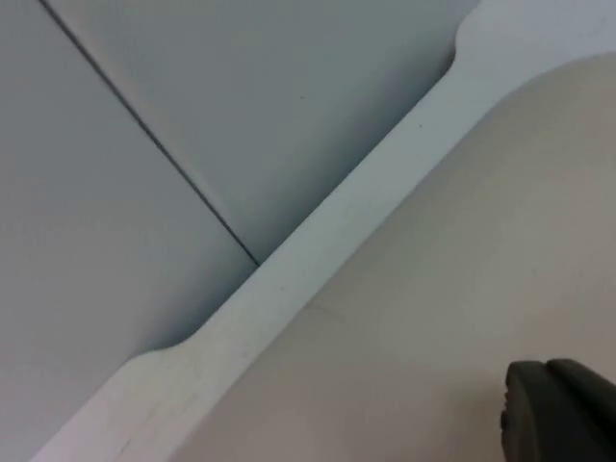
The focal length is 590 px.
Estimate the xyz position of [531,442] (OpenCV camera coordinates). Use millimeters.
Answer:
(37, 34, 101)

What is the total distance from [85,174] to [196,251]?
134 mm

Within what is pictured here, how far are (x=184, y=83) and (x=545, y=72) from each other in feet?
1.00

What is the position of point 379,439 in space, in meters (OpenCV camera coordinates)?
(0.045, 0.131, 0.392)

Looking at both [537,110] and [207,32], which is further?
[537,110]

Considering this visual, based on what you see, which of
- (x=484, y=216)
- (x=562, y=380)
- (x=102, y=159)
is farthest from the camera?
(x=484, y=216)

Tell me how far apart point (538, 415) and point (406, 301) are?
33.8 centimetres

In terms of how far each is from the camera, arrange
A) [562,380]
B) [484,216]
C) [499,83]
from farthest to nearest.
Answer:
[499,83], [484,216], [562,380]

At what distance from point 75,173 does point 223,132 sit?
0.11 metres

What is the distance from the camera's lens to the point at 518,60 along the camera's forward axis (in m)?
0.52

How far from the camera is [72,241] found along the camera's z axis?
394mm

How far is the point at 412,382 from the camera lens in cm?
40.3

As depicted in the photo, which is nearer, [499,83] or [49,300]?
[49,300]

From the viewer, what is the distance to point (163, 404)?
45.3cm

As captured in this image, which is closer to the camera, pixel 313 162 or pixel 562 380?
pixel 562 380

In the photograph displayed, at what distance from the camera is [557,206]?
0.44 metres

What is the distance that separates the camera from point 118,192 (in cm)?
39.9

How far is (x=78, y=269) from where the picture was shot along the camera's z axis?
41.0cm

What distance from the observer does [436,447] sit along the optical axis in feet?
1.25

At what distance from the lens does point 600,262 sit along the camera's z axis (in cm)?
40.6

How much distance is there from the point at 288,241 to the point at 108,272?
14.5 centimetres

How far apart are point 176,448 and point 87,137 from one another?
22.8cm

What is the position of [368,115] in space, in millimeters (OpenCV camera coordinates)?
(52, -117, 546)
